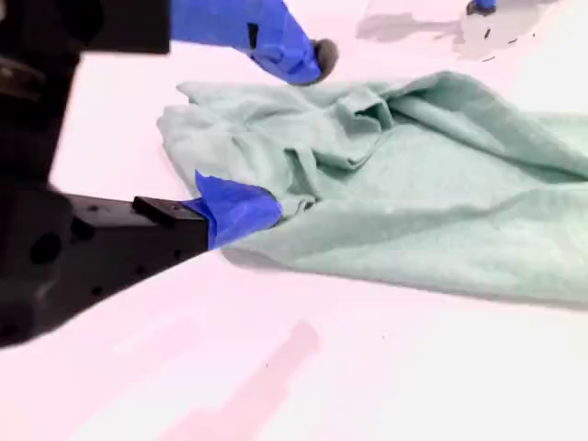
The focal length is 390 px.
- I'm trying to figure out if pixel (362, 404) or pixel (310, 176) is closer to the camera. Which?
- Pixel (362, 404).
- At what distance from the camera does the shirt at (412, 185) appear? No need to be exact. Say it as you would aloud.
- Twenty-one centimetres.
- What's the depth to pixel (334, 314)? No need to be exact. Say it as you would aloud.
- Eighteen centimetres.
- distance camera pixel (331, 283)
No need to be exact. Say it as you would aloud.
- Nineteen centimetres.
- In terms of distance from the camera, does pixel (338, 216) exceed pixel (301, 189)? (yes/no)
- No.
